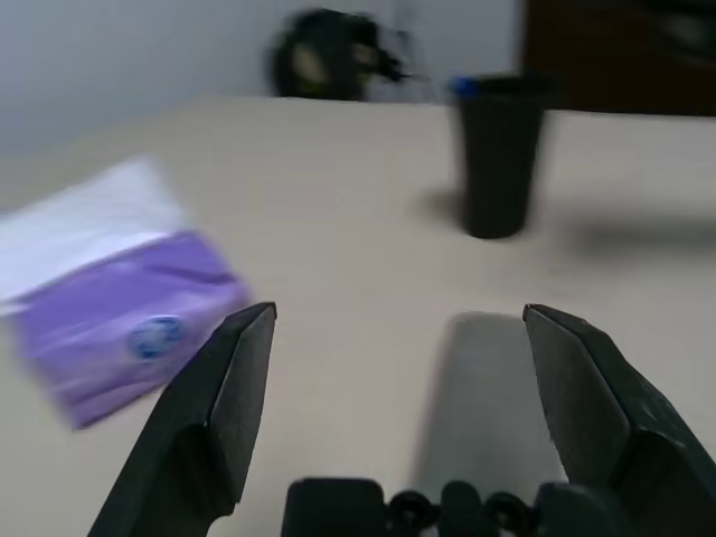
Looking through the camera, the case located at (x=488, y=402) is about 7.8 inches away.
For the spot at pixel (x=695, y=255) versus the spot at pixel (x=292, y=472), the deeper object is the spot at pixel (x=695, y=255).
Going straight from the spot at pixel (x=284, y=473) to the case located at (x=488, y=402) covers 4.0 inches.
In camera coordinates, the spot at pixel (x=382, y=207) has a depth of 17.4 inches.
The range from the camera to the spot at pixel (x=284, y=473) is 8.3 inches.
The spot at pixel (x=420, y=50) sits 83.1 inches from the camera.
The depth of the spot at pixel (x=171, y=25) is 52.3 inches.
